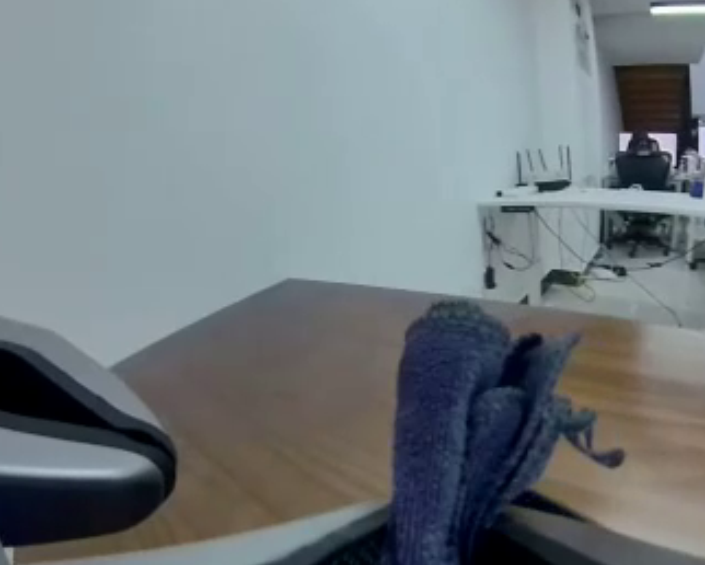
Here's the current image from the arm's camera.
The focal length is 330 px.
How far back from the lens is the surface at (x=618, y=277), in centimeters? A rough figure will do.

204 centimeters.

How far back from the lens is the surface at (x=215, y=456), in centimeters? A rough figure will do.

28 centimeters.

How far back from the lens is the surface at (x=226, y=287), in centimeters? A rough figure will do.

75 centimeters.

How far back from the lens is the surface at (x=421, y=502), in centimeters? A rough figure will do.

6 centimeters.

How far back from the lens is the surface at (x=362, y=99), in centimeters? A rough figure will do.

95 centimeters.

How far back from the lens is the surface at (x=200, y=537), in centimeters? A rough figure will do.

20 centimeters.

